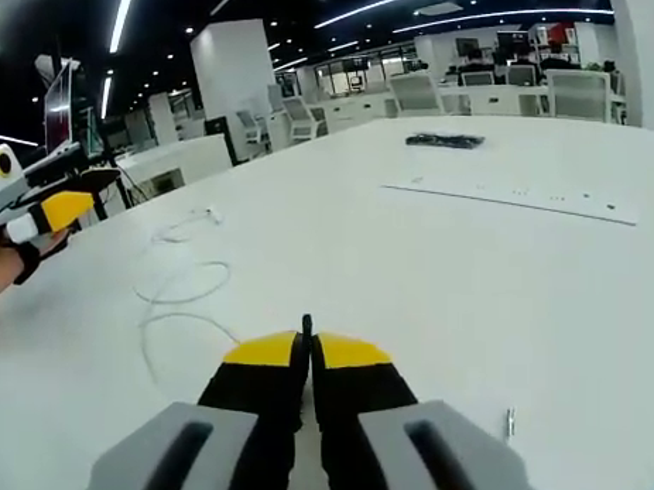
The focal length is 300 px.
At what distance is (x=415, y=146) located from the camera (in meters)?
0.547

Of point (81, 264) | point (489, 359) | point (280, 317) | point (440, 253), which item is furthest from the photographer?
point (81, 264)

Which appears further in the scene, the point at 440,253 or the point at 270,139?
the point at 270,139

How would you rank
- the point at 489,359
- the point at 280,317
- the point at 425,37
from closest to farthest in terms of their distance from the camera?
the point at 489,359
the point at 280,317
the point at 425,37

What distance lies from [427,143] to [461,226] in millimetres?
343

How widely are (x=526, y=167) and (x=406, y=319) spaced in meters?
0.334

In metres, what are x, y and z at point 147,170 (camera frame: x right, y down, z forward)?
(-1.252, -0.494, 1.766)

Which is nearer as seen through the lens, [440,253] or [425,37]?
[440,253]

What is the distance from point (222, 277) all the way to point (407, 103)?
97.83 inches

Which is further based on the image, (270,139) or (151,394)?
(270,139)

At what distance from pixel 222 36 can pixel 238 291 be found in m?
5.177

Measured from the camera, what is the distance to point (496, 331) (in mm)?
142

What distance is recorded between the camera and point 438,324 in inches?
6.26

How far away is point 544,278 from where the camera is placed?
16.3cm

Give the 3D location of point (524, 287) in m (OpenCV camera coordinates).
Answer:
(0.129, 0.032, 0.163)

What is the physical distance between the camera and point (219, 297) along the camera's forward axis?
21.9 cm

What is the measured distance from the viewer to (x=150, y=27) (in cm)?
311.0

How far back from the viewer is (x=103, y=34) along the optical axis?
8.331 feet

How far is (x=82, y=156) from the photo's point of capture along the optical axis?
0.634 meters

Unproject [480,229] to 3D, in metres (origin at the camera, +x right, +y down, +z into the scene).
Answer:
(0.136, -0.010, 0.239)

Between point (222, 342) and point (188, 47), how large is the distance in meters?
6.270

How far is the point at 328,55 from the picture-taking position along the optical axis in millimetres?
4880

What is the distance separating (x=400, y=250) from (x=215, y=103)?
16.622ft
